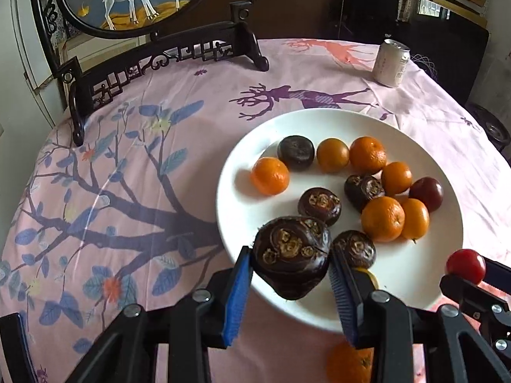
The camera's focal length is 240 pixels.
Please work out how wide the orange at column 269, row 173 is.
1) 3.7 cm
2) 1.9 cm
1)
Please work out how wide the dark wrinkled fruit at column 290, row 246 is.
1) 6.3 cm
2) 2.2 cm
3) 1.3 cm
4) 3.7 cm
4)
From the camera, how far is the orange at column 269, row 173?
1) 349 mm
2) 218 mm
2)
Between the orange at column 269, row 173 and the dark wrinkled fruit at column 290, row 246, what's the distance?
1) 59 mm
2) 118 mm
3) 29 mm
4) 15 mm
2)
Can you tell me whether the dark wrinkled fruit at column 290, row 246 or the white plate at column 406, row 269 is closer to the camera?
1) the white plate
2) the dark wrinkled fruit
2)
